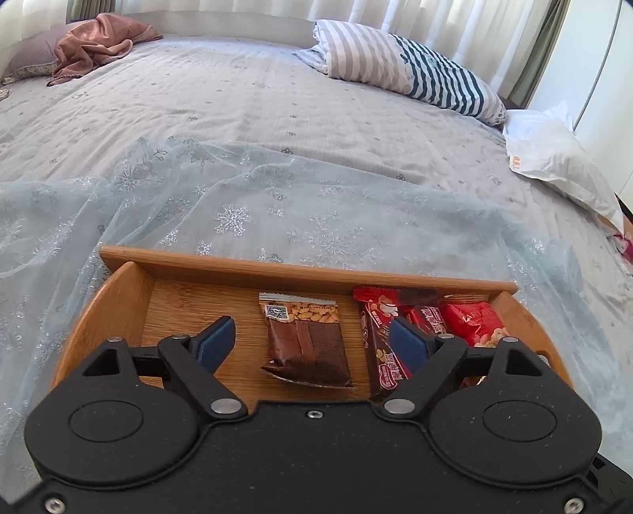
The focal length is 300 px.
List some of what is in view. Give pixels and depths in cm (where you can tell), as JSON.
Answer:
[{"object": "pink cloth", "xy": [95, 48]}, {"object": "brown cake packet", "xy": [305, 344], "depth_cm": 16.7}, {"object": "sheer blue snowflake cloth", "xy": [277, 214], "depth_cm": 27.1}, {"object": "striped pillow", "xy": [415, 67], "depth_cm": 88.8}, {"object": "tray", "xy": [119, 293], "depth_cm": 15.0}, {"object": "white pillow", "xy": [554, 158], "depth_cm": 64.2}]

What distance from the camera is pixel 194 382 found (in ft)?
0.22

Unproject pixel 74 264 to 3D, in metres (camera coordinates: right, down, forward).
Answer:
(-0.175, 0.011, 0.161)

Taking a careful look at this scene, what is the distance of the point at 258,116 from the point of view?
0.43m

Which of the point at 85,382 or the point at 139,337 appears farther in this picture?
the point at 139,337

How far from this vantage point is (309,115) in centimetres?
49.5

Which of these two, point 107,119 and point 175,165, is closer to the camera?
point 175,165

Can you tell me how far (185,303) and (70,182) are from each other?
174mm

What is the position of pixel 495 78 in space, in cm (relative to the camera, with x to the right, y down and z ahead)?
(102.1, -98.1, 124.9)

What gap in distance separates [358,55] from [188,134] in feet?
2.36

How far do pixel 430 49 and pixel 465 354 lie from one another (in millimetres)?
1430

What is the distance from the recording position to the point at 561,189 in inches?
26.02

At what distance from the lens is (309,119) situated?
1.565 ft

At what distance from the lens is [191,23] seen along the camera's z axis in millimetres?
982

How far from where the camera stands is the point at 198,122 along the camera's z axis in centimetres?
37.8

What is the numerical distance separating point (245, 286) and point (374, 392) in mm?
109

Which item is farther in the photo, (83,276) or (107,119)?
(107,119)

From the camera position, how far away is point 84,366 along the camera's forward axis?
0.218 ft
